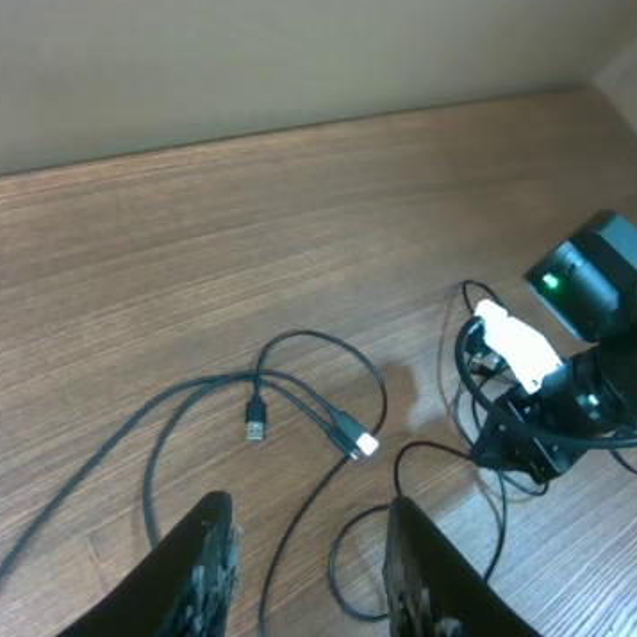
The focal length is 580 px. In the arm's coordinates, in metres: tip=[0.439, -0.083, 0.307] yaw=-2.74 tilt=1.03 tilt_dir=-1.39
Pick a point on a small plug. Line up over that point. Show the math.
Small plug: pixel (254, 411)
Spot straight below the gripper: (133, 617)
Gap right in the image ≈ 0.066 m
Gap up in the image ≈ 0.143 m
Image right, in the arm's axes = (cos(yaw), sin(yaw)) = (cos(-2.74), sin(-2.74)) = (-0.920, -0.391)
Image up, in the arm's axes = (-sin(yaw), cos(yaw)) = (0.391, -0.920)
Move = gap right * image right + gap up * image up = 0.066 * (-0.920, -0.391) + 0.143 * (0.391, -0.920) = (-0.005, -0.157) m
Goal = tip + move = (0.439, -0.083) + (-0.005, -0.157) = (0.434, -0.240) m
Length of the move = sqrt((-0.005)^2 + (-0.157)^2) = 0.157 m
Already lined up (within 0.02 m)? 0.157 >= 0.02, so no
